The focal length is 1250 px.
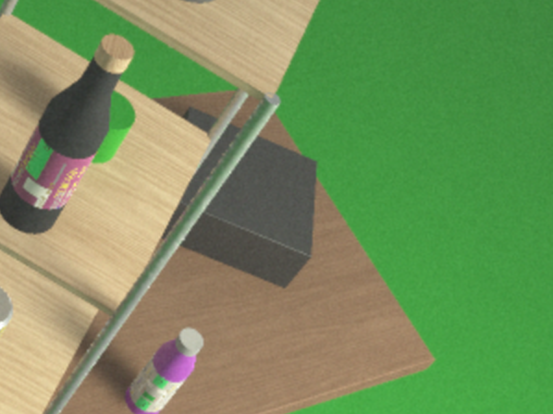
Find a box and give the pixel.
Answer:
(254, 207)

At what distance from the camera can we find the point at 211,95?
6.452 feet

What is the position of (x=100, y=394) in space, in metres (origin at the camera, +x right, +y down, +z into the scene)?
(-0.213, 0.227, 1.511)

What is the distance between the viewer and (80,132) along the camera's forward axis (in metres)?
1.09

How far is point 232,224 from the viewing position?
169.0cm

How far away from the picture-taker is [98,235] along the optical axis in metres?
1.23

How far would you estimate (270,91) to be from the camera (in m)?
0.98

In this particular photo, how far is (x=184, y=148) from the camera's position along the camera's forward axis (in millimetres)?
1368

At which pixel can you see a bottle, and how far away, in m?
[63,143], 1.098 m

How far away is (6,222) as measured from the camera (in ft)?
3.88

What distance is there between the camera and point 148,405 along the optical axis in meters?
1.50

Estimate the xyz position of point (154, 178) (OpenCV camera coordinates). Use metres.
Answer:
(-0.129, -0.030, 1.317)
